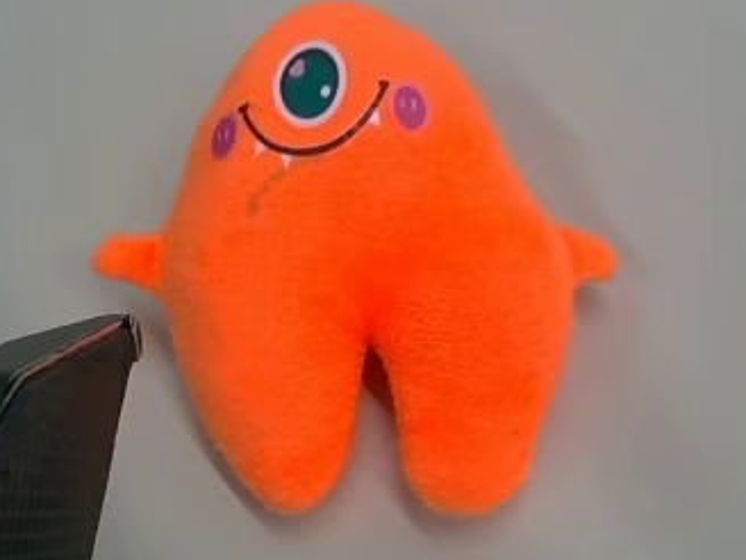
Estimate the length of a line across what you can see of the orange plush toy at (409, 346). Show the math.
Actual size ≈ 11.1 cm
Endpoints: (207, 111), (524, 481)
Size in the image = √((524 − 207)² + (481 − 111)²) = 487 px
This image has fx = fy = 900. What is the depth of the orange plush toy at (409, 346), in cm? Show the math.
Distance = focal length × actual size / size in the image = 900 × 11.1 / 487 = 20.5 cm
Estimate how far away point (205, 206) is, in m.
0.198
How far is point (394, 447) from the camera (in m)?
0.224
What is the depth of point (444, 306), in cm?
19.6
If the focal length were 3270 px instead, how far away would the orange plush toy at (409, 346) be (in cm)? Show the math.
Distance = focal length × actual size / size in the image = 3270 × 11.1 / 487 = 74.5 cm
